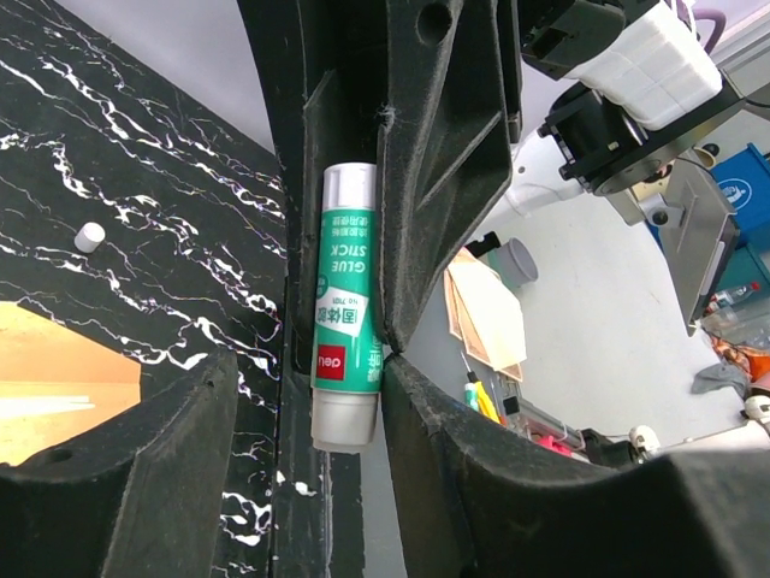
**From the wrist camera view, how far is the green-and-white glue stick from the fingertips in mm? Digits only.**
20

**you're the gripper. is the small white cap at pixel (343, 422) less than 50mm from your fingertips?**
Yes.

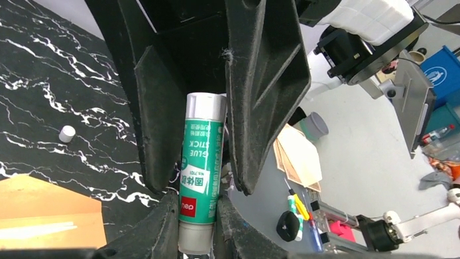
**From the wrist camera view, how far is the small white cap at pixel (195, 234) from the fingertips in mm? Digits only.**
23

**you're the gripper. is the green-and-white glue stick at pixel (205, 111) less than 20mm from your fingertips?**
No.

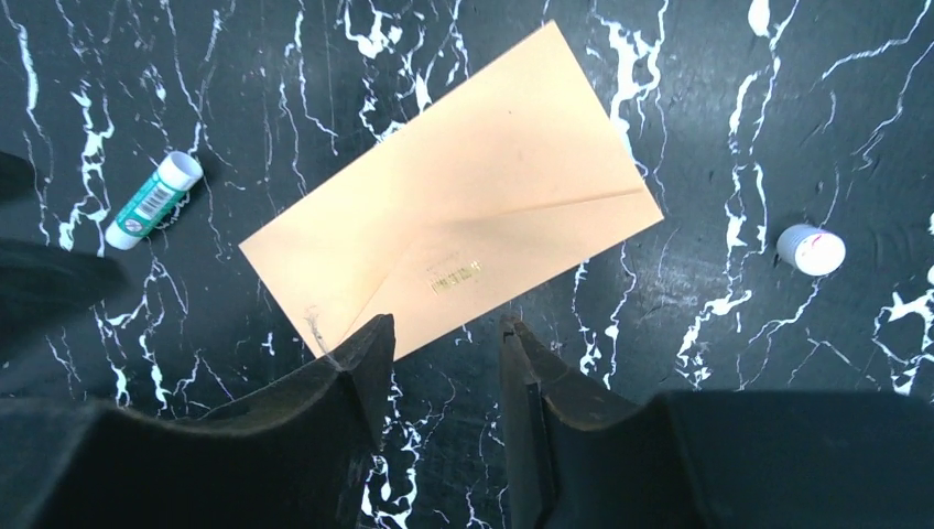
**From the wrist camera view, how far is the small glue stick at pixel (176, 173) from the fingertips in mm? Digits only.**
214

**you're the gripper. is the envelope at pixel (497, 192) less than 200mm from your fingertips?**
Yes.

